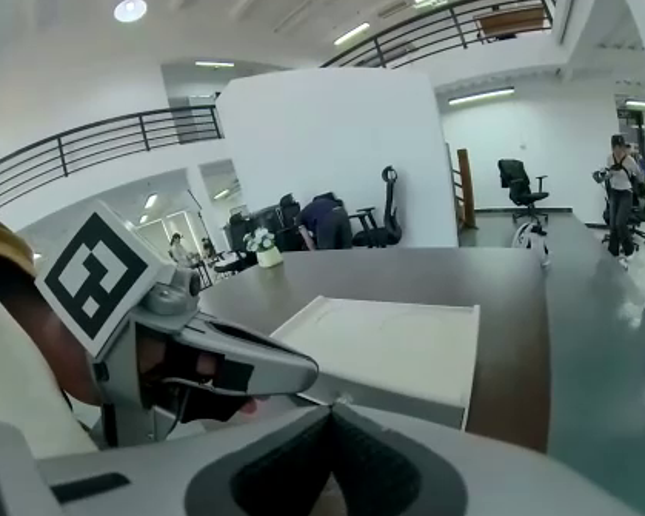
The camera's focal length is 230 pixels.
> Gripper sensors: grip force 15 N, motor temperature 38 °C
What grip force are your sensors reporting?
My grip force reading is 15 N.
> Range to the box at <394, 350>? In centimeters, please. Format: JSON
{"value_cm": 22.4}
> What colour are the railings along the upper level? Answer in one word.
Black
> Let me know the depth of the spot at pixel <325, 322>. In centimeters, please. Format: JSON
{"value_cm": 32.0}
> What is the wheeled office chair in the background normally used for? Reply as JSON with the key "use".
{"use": "sitting on"}
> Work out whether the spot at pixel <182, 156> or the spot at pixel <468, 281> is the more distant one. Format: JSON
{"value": "spot at pixel <182, 156>"}
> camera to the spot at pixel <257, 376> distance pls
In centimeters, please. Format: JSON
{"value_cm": 14.0}
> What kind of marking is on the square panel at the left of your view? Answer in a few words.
A blocky fiducial marker pattern
